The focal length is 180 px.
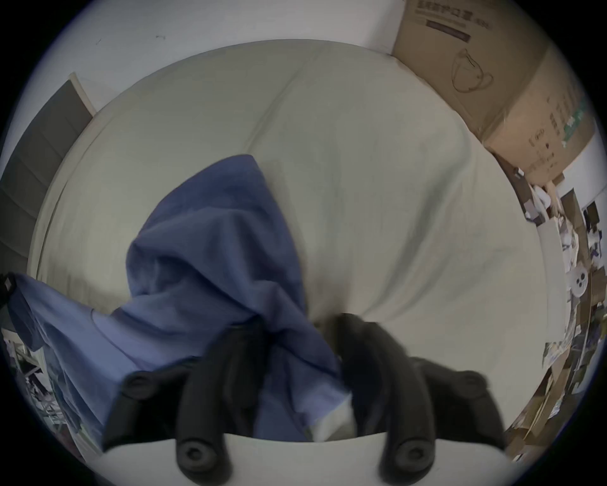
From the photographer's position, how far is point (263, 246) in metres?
0.114

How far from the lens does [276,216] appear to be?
0.386ft

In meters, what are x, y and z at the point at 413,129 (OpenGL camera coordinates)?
(0.132, 0.137, -0.162)

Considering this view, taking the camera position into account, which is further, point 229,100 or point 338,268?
point 229,100

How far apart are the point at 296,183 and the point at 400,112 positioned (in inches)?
7.56

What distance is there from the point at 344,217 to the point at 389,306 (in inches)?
2.57

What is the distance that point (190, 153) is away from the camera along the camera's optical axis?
0.133 metres

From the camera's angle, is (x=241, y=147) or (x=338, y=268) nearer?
(x=338, y=268)

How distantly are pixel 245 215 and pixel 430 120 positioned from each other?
286mm

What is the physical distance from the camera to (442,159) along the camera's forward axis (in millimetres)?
150

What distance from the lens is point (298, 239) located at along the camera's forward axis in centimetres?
11.2

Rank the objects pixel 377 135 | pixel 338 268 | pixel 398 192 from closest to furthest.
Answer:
pixel 338 268 < pixel 398 192 < pixel 377 135

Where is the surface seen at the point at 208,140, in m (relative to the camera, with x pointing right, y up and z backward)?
(-0.091, 0.099, -0.139)

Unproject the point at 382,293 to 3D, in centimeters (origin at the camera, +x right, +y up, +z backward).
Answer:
(4.9, -3.2, -10.3)

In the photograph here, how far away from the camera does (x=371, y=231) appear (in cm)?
11.6

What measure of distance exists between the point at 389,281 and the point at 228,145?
16.9 cm

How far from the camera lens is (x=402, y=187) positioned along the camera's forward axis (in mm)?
130

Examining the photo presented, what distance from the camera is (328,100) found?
0.548 feet

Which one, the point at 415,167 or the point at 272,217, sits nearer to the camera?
the point at 272,217

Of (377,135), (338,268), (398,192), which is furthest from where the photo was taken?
(377,135)

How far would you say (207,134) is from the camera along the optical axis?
0.466ft

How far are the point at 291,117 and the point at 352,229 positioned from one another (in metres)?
0.129

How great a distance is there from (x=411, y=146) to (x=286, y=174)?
138mm
